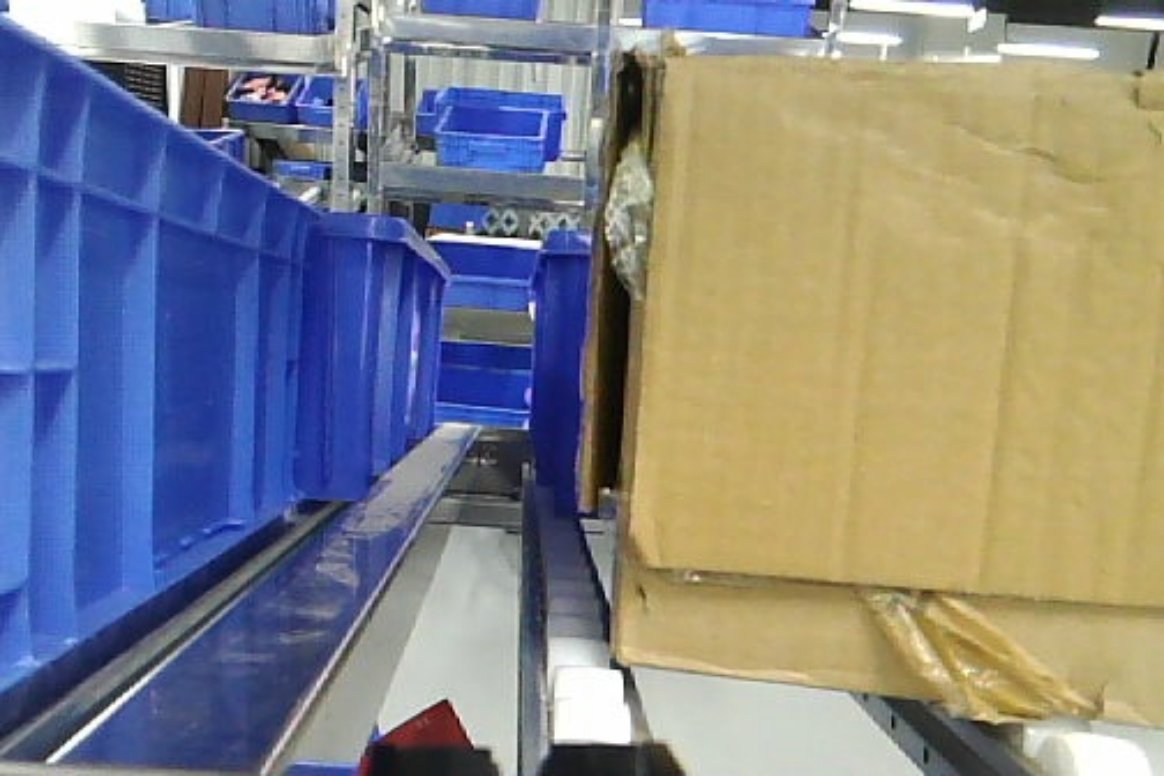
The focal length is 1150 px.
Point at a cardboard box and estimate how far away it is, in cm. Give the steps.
Location: (934, 324)
Edge pixels: (915, 697), (930, 64)
Size in pixels = sqrt((930 - 915)^2 + (697 - 64)^2) = 633 px
Actual size: about 18.6 cm
Depth = focal length * actual size / size in pixels = 1150 * 18.6 / 633 = 33.8 cm
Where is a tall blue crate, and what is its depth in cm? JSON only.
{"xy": [12, 347], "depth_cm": 28.3}
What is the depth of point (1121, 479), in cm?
33.9
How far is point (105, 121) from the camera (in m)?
0.321
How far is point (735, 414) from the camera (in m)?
0.351
